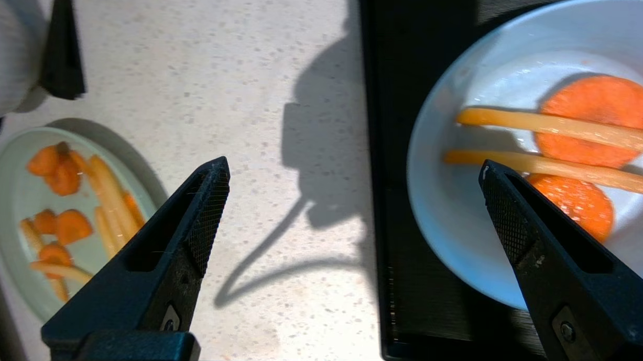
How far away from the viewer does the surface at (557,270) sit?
About 3.0 inches
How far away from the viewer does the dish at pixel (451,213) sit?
About 6.7 inches
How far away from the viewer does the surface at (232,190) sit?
About 9.4 inches
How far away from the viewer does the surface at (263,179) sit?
About 9.1 inches
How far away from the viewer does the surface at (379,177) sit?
About 7.6 inches
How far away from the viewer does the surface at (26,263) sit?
About 12.4 inches
